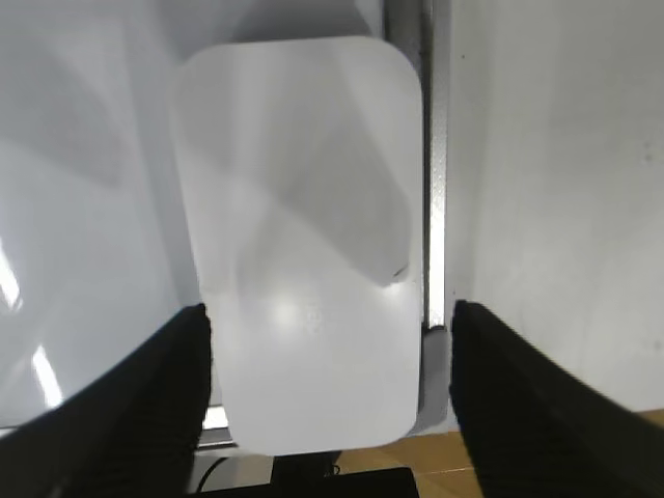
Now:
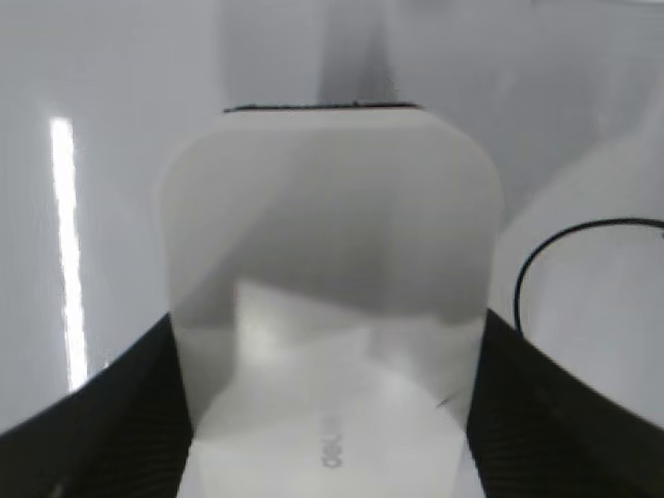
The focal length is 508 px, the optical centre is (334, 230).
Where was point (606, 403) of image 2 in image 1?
on the gripper
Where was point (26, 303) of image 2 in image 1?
out of view
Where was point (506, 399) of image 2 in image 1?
on the gripper
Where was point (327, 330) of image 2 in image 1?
out of view
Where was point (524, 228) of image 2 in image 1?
out of view
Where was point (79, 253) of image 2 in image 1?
out of view
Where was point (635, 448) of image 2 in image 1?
on the gripper
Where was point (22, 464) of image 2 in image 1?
on the gripper
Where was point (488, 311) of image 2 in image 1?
on the gripper
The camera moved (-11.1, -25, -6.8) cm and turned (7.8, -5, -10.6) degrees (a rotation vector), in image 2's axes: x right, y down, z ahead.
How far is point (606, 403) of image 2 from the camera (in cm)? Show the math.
Same point in image 1: it moves with the camera, so can't triangulate
Depth by eye: about 7.8 cm
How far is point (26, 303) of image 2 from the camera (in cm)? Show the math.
Same point in image 1: out of view, so can't triangulate
Depth by eye: about 16.7 cm
